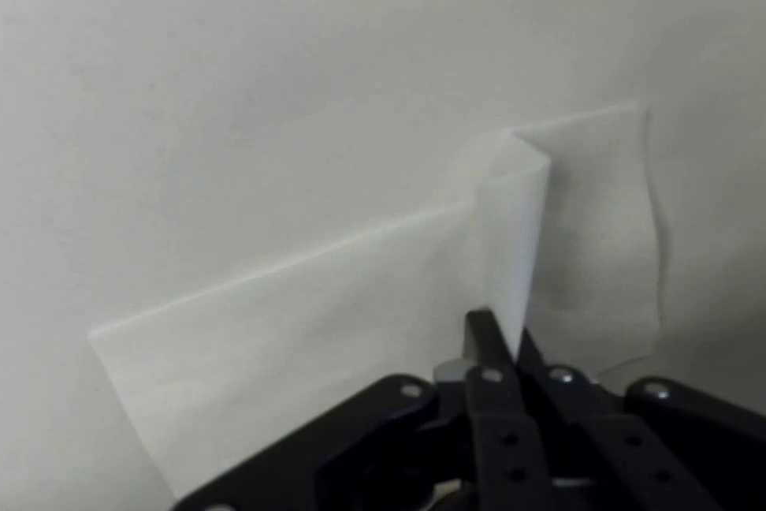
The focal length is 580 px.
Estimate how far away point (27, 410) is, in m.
0.19
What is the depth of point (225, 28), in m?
0.15
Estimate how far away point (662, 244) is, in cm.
17.3
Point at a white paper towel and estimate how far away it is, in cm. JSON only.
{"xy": [239, 359], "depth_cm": 18.0}
